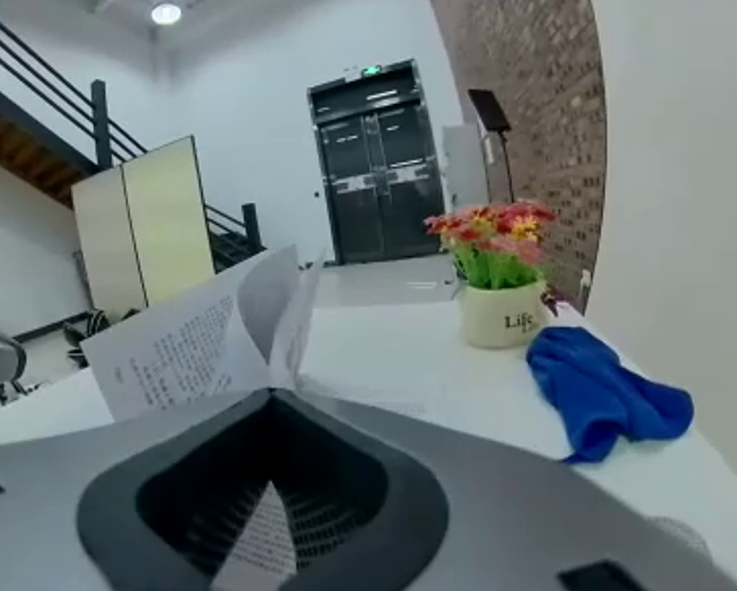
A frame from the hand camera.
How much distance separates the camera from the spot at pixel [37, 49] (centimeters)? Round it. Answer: 174 centimeters
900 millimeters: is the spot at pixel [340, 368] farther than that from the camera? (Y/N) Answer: N
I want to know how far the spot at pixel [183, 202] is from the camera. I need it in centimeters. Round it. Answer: 211 centimeters
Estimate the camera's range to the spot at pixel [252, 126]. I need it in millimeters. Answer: 4840 millimeters
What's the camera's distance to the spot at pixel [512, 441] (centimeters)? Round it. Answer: 26 centimeters
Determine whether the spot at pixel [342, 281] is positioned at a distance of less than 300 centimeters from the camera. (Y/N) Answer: N
